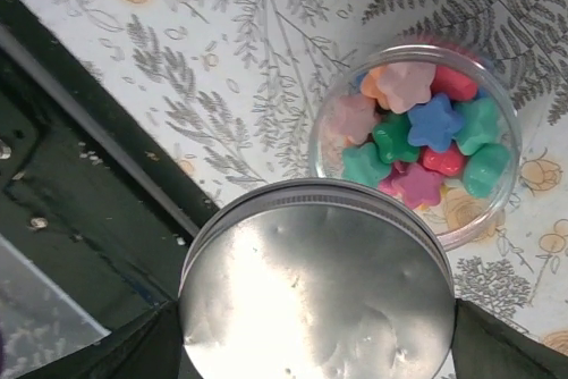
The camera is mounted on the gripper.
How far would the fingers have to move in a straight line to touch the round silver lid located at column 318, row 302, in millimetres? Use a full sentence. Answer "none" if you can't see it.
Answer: The Euclidean distance from the gripper fingertips to the round silver lid located at column 318, row 302 is 16 mm.
